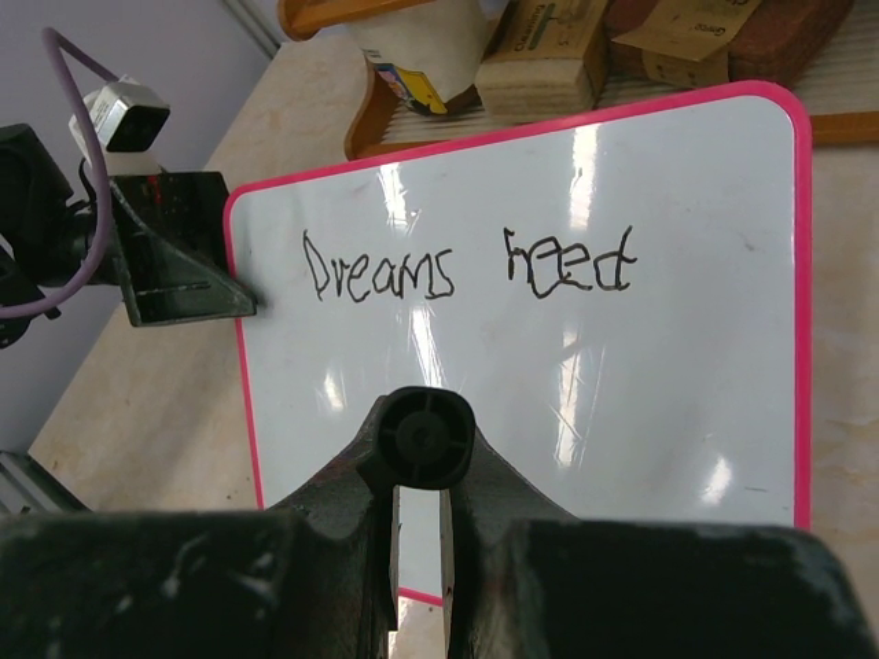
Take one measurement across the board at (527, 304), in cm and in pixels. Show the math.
Real span ≈ 32.1 cm
Opposite edges: (260, 304), (809, 304)
Span in pixels = 809 - 260 = 549 px
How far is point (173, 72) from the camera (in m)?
0.774
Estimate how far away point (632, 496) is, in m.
0.271
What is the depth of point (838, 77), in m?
0.395
